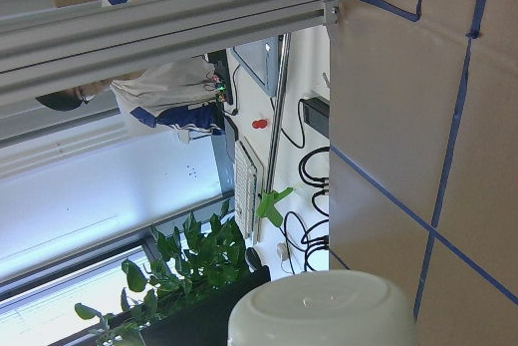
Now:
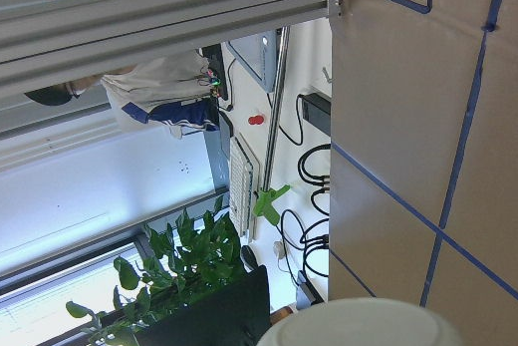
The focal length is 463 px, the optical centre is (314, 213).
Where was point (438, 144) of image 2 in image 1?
[429, 145]
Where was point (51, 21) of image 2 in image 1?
[62, 30]
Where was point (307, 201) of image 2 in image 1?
[308, 203]
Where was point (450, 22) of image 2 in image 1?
[438, 29]
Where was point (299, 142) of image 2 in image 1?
[301, 145]
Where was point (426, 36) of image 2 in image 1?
[416, 42]
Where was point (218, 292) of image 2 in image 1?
[222, 292]
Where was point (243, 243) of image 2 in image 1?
[248, 245]
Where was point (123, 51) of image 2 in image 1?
[128, 57]
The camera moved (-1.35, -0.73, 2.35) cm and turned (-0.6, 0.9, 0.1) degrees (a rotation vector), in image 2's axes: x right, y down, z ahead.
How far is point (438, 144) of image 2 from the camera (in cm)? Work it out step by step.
Same point in image 1: (429, 145)
Lens distortion: small
Corrected for the turn = (429, 145) rotated by (0.6, -0.9, -0.1) degrees = (421, 140)
Shift in x = 421 − 438 = -17 px
Pixels from centre = 421 − 314 = 107 px
Depth = (focal length × move right − pixels from centre × move ahead) / shift = (463 × (-1.35) − 107 × 2.35) / (-17) = (-625.05 − 251.45) / (-17) = -876.5 / (-17) = 51.6 cm
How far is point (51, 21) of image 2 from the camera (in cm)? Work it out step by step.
Same point in image 1: (62, 30)
Lens distortion: small
Corrected for the turn = (62, 30) rotated by (0.6, -0.9, -0.1) degrees = (51, 23)
Shift in y = 23 − 21 = 2 px, too small to triangulate
Depth ≈ 40.1 cm
